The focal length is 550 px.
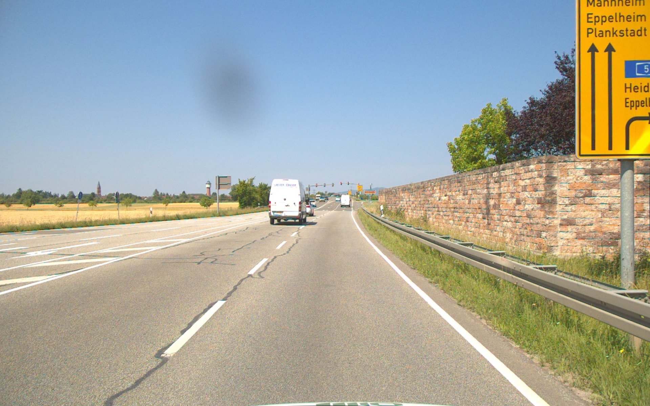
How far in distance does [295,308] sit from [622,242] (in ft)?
27.3

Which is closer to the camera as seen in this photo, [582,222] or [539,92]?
[582,222]

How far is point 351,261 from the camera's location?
14.0m

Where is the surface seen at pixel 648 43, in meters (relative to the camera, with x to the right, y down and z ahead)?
(5.00, -2.34, 8.58)

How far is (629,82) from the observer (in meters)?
8.60

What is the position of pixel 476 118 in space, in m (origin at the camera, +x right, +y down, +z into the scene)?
(5.94, -3.17, 22.25)

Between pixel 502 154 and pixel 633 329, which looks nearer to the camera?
pixel 633 329

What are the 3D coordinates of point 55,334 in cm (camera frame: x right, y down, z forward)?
(-305, 143, 607)

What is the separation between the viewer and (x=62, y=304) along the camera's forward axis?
7828 millimetres

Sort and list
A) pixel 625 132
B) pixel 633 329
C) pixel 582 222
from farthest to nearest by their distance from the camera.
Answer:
1. pixel 582 222
2. pixel 625 132
3. pixel 633 329

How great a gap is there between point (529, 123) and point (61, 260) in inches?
620

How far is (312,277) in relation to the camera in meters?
10.9

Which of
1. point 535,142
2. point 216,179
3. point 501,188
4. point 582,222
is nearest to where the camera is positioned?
point 582,222

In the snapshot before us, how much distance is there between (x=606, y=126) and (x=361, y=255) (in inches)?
315

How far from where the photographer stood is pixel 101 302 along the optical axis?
7.92m

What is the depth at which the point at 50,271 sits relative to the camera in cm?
1130

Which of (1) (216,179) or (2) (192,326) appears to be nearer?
(2) (192,326)

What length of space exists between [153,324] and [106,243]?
12.6 meters

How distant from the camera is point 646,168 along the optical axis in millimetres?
12077

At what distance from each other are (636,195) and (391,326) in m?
8.28

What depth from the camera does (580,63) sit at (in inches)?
340

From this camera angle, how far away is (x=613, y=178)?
12205mm

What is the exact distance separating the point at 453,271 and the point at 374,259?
4.09m
